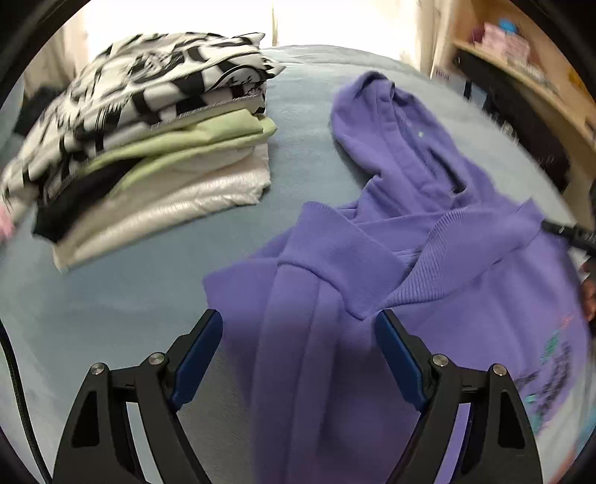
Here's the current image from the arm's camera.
camera range to pixel (172, 179):
0.178 metres
pixel (425, 327) vs pixel (284, 386) farther:
pixel (425, 327)
viewer distance to pixel (277, 181):
0.239 metres
shallower of pixel (316, 265) and pixel (249, 130):
pixel (316, 265)
pixel (231, 314) depth estimate:
0.142 metres
range pixel (277, 181) to pixel (249, 130):
0.073 metres
